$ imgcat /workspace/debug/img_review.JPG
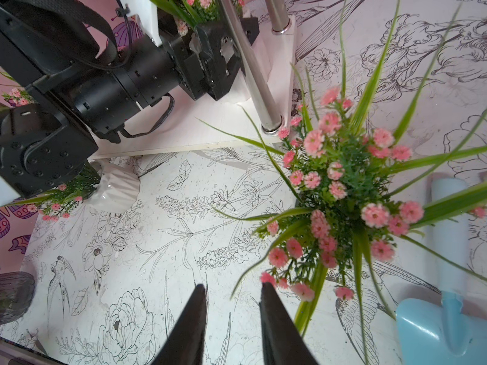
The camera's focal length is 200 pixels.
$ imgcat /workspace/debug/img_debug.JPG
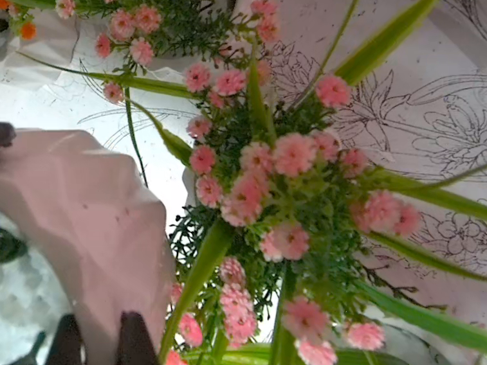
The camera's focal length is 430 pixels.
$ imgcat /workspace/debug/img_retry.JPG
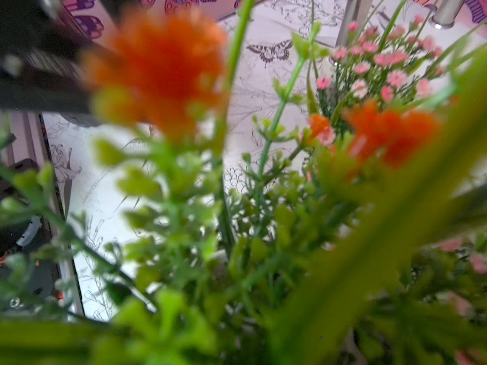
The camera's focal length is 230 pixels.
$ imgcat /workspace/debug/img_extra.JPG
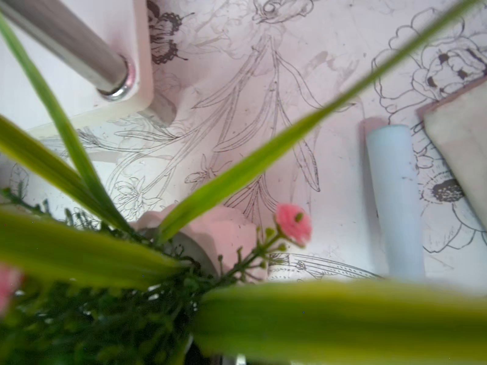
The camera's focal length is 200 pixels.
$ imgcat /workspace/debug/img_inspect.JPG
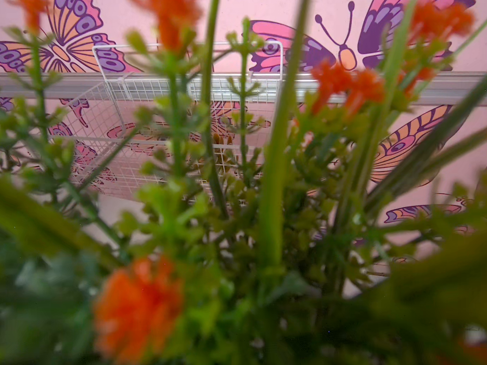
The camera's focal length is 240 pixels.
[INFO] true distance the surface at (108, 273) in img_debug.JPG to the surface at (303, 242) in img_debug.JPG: 70 mm
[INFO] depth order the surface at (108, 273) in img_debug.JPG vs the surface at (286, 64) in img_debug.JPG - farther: the surface at (286, 64) in img_debug.JPG
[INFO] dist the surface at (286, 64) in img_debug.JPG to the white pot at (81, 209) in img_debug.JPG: 235 mm
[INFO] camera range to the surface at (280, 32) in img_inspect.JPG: 317 mm
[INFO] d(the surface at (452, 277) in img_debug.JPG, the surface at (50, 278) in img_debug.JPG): 273 mm
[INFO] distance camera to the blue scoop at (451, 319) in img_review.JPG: 185 mm
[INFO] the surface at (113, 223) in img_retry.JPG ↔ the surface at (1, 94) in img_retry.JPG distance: 247 mm
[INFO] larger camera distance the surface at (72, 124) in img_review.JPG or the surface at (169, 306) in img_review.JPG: the surface at (169, 306) in img_review.JPG
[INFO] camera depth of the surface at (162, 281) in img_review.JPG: 339 mm
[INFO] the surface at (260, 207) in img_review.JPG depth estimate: 311 mm
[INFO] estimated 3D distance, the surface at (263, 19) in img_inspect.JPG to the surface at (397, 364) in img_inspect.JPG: 351 mm
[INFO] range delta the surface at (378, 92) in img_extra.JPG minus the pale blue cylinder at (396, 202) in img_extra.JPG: 31 mm
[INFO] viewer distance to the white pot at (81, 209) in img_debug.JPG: 96 mm
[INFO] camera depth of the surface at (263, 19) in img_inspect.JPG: 312 mm
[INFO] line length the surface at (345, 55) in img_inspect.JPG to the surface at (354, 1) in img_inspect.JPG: 58 mm
